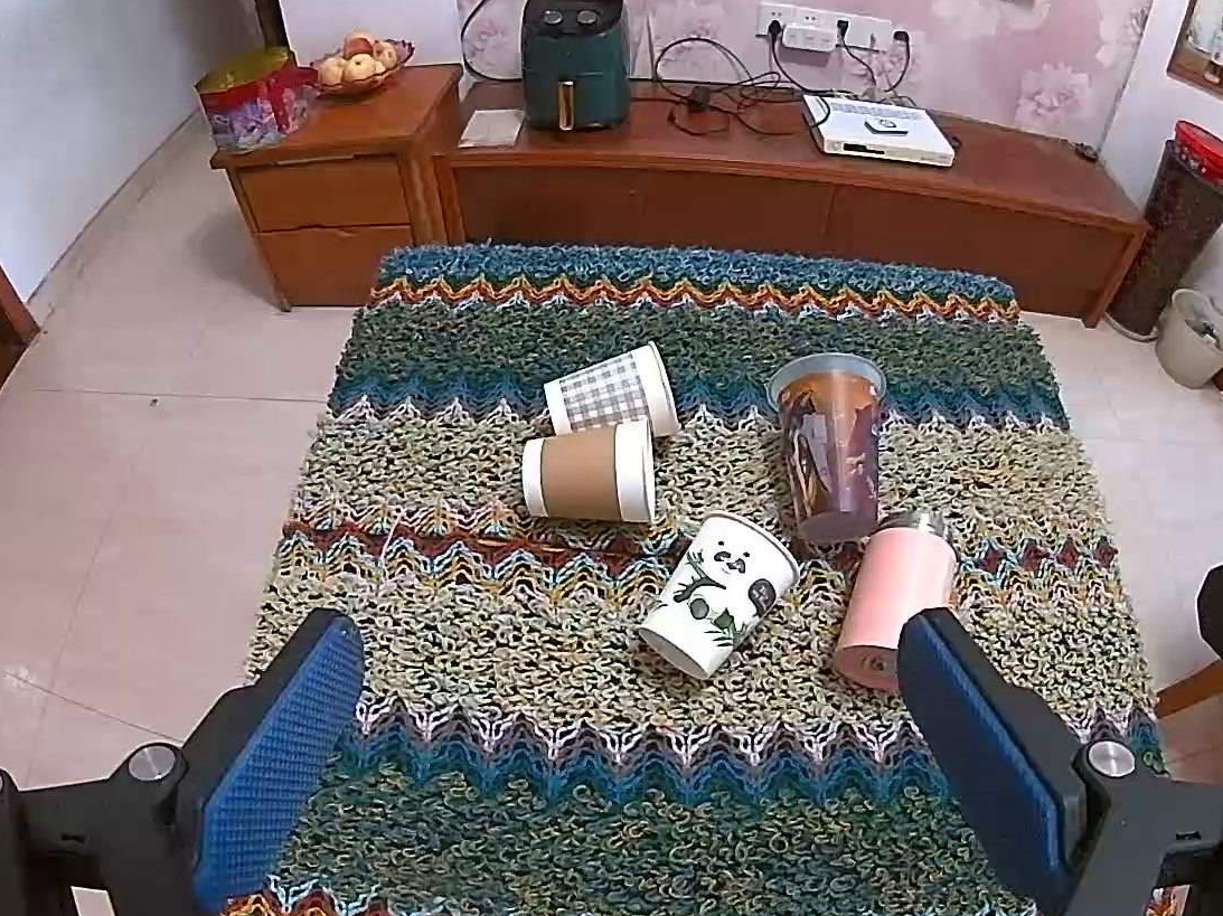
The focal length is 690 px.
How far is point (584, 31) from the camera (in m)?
1.209
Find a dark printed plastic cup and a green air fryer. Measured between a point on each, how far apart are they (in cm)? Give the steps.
Dark printed plastic cup: pixel (829, 396), depth ≈ 44.9 cm
Green air fryer: pixel (574, 32), depth ≈ 120.6 cm
Gap in the image plane ≈ 79.1 cm
Depth gap = 120.6 − 44.9 = 75.7 cm
Straight-line distance = √(gap in the image plane² + depth gap²) = √(79.1² + 75.7²) = 109.5 cm
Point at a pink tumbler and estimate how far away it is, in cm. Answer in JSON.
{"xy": [903, 577], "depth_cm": 38.3}
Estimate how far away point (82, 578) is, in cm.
109.8
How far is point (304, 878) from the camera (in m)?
0.313
